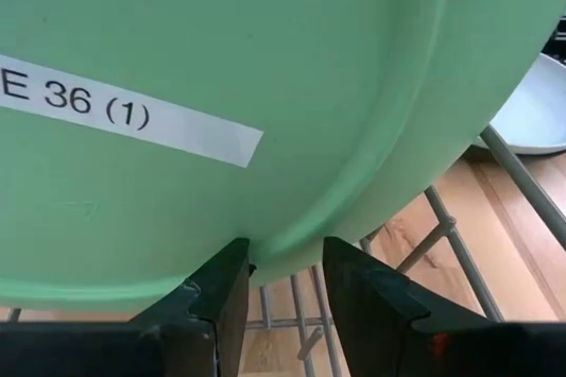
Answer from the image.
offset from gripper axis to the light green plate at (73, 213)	6.3 centimeters left, then 1.6 centimeters up
